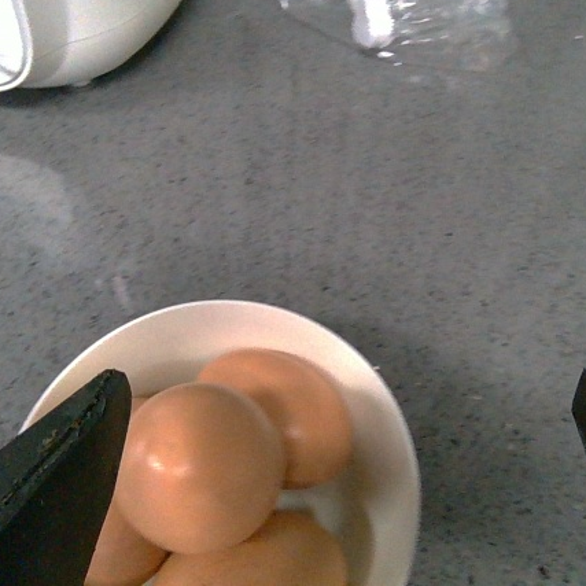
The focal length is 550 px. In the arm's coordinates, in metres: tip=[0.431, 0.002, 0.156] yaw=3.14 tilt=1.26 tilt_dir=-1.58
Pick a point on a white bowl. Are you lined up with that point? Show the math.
White bowl: at (369, 507)
Spot straight below the gripper: (320, 520)
Error right in the image ≈ 0.016 m
Error up in the image ≈ 0.005 m
Image right, in the arm's axes = (cos(yaw), sin(yaw)) = (cos(3.14), sin(3.14)) = (-1.000, 0.002)
Image up, in the arm's axes = (-sin(yaw), cos(yaw)) = (-0.002, -1.000)
Move = error right * image right + error up * image up = 0.016 * (-1.000, 0.002) + 0.005 * (-0.002, -1.000) = (-0.016, -0.005) m
New position = tip + move = (0.431, 0.002) + (-0.016, -0.005) = (0.415, -0.003) m
Length of the move = sqrt((-0.016)^2 + (-0.005)^2) = 0.017 m
Lined up (within 0.02 m)? 0.017 < 0.02, so yes
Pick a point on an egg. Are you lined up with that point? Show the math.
Egg: at (293, 390)
Spot straight below the gripper: (320, 520)
Error right in the image ≈ -0.008 m
Error up in the image ≈ 0.036 m
Image right, in the arm's axes = (cos(yaw), sin(yaw)) = (cos(3.14), sin(3.14)) = (-1.000, 0.002)
Image up, in the arm's axes = (-sin(yaw), cos(yaw)) = (-0.002, -1.000)
Move = error right * image right + error up * image up = -0.008 * (-1.000, 0.002) + 0.036 * (-0.002, -1.000) = (0.008, -0.036) m
New position = tip + move = (0.431, 0.002) + (0.008, -0.036) = (0.439, -0.034) m
Length of the move = sqrt(0.008^2 + (-0.036)^2) = 0.037 m
Lined up (within 0.02 m)? 0.037 >= 0.02, so no
